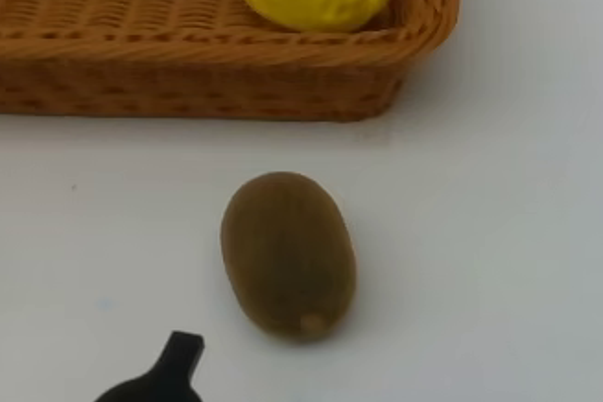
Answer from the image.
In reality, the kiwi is 5 cm wide.
